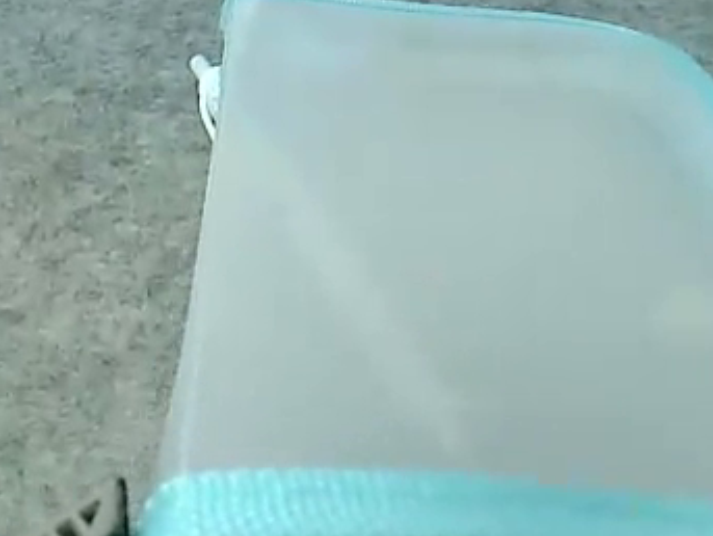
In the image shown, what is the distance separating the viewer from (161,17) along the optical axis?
0.277 m

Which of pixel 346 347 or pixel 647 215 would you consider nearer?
pixel 346 347

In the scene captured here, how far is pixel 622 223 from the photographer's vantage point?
234 mm

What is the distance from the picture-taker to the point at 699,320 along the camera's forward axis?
0.218m

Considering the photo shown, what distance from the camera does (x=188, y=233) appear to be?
0.753 feet

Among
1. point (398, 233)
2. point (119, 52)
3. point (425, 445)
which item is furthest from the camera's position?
point (119, 52)

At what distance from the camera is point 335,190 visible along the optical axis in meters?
0.227

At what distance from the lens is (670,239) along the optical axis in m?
0.232

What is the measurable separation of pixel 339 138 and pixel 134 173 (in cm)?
5.4

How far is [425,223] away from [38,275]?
0.306ft

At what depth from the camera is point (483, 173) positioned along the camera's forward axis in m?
0.237

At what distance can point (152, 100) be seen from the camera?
256 mm

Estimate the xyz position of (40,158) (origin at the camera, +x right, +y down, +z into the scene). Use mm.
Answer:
(-83, -29, 242)

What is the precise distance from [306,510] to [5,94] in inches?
7.38

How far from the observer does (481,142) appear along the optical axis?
244 millimetres

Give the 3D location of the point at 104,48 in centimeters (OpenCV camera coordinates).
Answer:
(-7.2, -6.3, 26.7)

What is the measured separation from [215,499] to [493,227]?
0.133 metres

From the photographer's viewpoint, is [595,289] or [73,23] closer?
[595,289]

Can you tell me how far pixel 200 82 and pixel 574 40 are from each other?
10.4 centimetres

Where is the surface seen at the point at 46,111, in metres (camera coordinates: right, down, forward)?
(-0.084, -0.043, 0.252)

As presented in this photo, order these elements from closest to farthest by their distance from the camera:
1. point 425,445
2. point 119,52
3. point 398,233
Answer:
point 425,445
point 398,233
point 119,52

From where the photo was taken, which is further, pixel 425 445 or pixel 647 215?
pixel 647 215

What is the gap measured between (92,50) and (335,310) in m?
0.117
